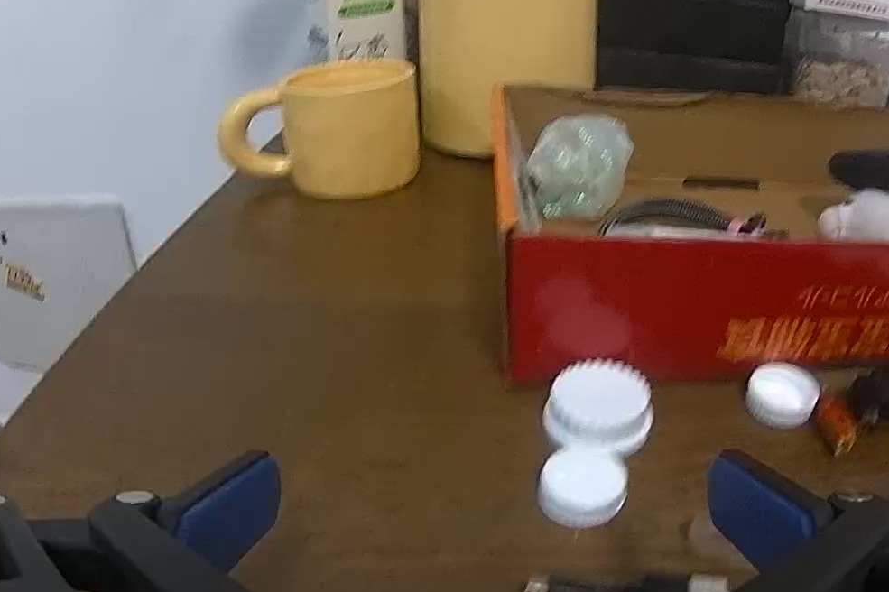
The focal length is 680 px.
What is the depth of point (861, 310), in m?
0.254
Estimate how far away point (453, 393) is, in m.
0.272
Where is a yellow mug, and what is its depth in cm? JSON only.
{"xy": [351, 116], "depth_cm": 41.8}
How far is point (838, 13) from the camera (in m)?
0.507
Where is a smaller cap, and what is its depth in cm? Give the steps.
Position in the image: (581, 483)
Opposite edges: (538, 483), (625, 493)
Apparent size = sqrt((625 - 538)^2 + (493 - 483)^2) = 88 px
Actual size ≈ 2.9 cm
Depth = focal length * actual size / apparent size = 680 * 2.9 / 88 = 22.4 cm
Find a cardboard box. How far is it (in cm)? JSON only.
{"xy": [717, 308], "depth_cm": 25.1}
